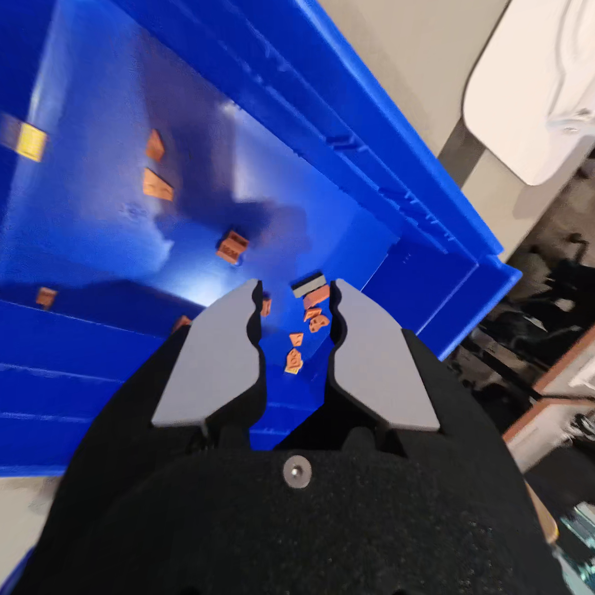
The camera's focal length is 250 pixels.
Measured from the camera, the spot at (68, 366) is 6.2in away.
The estimated depth of the spot at (60, 95) from the camera is 5.1in.
The spot at (589, 92) appears at a camera distance of 9.0in.
